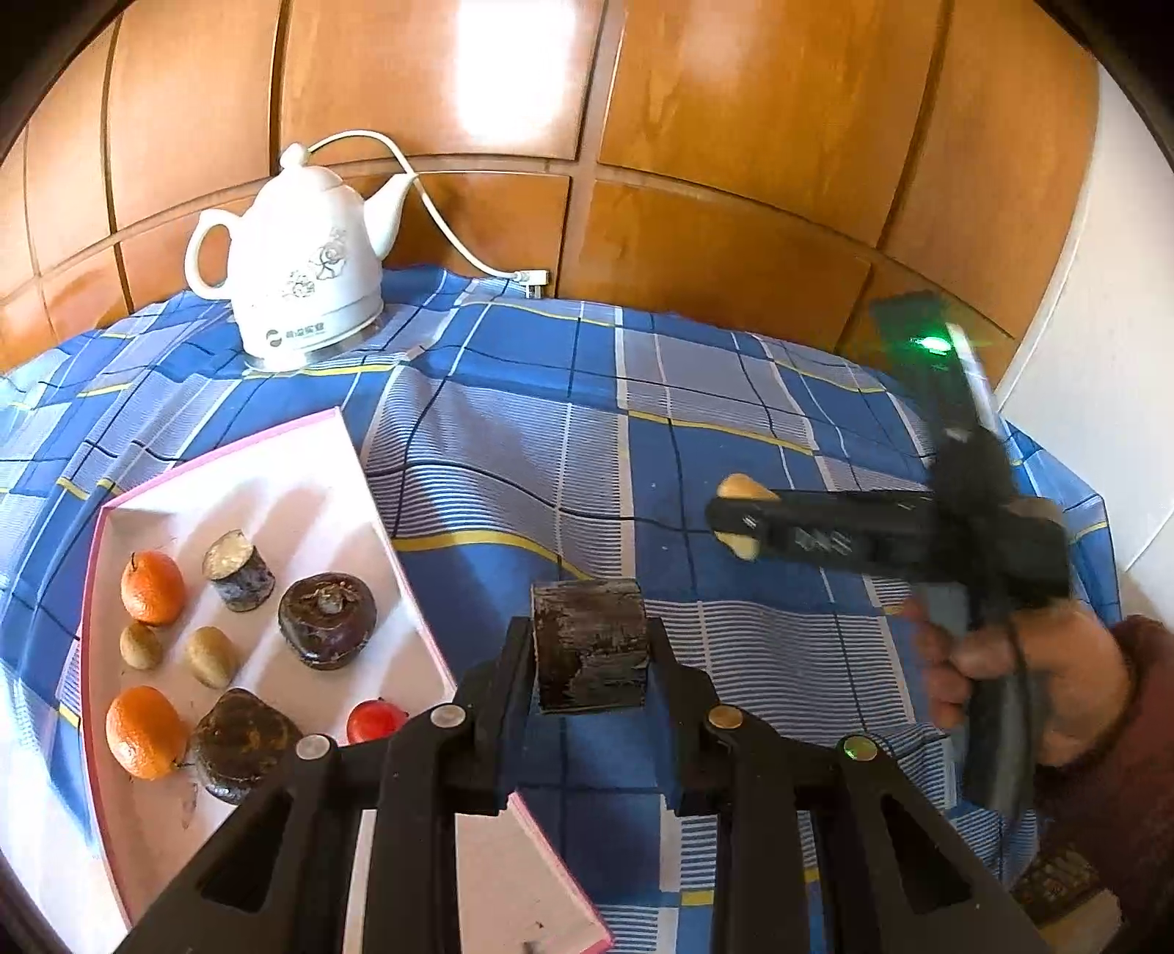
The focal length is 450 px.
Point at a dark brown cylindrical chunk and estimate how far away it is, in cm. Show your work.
Location: (591, 654)
Edges: (535, 650), (649, 642)
Size in the image = √((649 − 535)² + (650 − 642)²) = 114 px
Real size ≈ 2.7 cm
Depth = focal length × real size / size in the image = 450 × 2.7 / 114 = 10.7 cm
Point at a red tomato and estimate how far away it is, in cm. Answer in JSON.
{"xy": [373, 723], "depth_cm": 13.9}
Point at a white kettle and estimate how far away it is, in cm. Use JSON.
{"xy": [300, 294], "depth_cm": 28.2}
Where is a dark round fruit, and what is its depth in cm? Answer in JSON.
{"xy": [326, 621], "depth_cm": 16.0}
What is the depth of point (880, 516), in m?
0.13
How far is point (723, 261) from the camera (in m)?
0.46
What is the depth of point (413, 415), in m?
0.27
